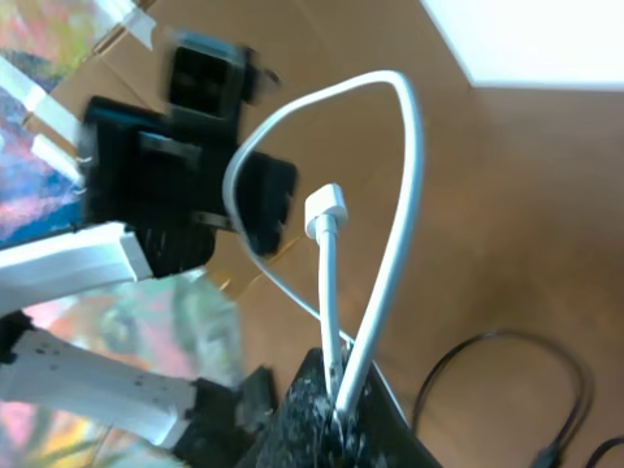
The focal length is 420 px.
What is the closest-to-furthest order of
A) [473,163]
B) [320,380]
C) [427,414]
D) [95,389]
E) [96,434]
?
[320,380] → [95,389] → [427,414] → [473,163] → [96,434]

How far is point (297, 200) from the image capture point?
1.042m

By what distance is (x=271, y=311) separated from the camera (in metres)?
0.906

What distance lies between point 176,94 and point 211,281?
2.782ft

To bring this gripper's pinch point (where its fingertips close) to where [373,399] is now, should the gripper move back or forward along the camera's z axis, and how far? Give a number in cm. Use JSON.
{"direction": "back", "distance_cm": 2.8}

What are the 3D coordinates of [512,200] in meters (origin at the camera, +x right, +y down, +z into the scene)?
(0.305, -0.050, 0.626)

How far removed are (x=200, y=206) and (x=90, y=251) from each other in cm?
13.4

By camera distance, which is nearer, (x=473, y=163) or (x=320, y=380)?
(x=320, y=380)

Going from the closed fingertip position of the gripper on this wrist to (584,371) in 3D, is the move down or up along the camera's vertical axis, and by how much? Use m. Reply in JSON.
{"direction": "down", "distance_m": 0.097}

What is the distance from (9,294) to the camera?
0.377m

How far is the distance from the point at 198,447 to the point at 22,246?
0.281 meters

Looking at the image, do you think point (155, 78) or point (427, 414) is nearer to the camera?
point (427, 414)

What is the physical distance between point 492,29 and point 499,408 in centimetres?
71.4

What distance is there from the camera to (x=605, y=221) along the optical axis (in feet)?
1.605

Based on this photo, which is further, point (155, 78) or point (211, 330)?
point (211, 330)

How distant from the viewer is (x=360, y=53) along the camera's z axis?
93.9 cm

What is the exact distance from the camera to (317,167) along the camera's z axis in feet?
3.350

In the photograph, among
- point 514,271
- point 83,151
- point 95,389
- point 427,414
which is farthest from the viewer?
point 514,271

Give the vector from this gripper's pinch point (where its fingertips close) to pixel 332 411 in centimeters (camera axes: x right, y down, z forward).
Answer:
(0.0, -0.7, -3.0)

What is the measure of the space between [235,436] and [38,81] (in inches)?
31.19

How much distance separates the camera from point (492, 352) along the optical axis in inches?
18.66

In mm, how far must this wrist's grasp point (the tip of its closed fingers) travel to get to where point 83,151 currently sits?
228

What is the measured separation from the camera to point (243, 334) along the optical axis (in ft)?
3.018

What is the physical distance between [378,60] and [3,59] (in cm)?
76.4

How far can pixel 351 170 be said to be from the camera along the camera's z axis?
1041 mm

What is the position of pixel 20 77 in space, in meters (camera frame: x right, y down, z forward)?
(-0.578, -0.311, 0.847)

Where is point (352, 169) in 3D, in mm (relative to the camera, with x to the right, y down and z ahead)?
(102, -159, 1040)
